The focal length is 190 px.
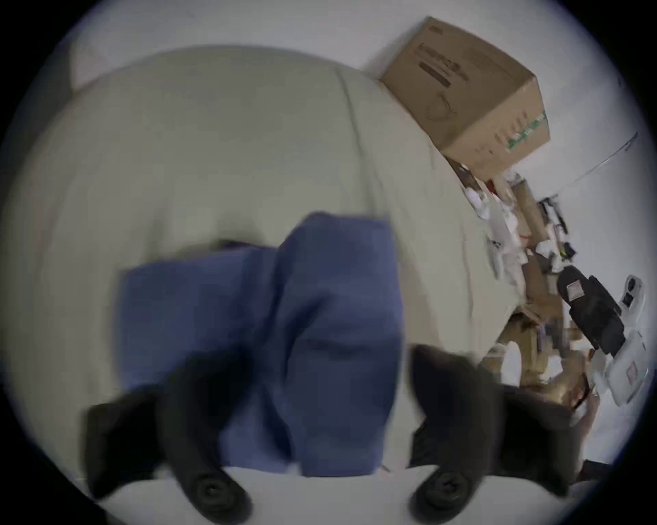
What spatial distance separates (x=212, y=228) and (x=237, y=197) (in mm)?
41

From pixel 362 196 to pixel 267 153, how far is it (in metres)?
0.132

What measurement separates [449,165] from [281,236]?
57.8cm

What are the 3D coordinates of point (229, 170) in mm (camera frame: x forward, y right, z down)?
(174, -105, -99)

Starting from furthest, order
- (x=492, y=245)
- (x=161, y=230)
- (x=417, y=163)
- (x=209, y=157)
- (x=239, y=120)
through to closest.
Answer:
1. (x=492, y=245)
2. (x=417, y=163)
3. (x=239, y=120)
4. (x=209, y=157)
5. (x=161, y=230)

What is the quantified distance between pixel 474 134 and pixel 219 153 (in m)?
0.756

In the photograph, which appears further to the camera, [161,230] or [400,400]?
[400,400]

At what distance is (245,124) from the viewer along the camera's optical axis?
0.203m

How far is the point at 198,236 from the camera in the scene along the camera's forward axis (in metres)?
0.143

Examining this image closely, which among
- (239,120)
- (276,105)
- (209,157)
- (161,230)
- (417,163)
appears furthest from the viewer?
(417,163)

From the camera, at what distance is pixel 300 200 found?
0.200 metres

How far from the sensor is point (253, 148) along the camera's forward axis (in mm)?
195

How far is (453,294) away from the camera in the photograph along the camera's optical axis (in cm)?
27.8

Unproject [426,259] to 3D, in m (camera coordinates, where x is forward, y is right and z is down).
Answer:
(0.266, 0.144, -0.005)

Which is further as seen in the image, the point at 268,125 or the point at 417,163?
the point at 417,163

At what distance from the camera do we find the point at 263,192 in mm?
184

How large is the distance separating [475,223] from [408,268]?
366 millimetres

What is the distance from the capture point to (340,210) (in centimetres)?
21.8

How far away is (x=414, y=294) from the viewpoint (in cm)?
23.5

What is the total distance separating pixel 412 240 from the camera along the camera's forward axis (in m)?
0.263

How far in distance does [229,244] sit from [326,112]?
30.1 centimetres

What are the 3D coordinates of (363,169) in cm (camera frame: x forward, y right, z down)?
(26.4, 5.1, -14.0)

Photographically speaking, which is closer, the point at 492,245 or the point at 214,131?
the point at 214,131
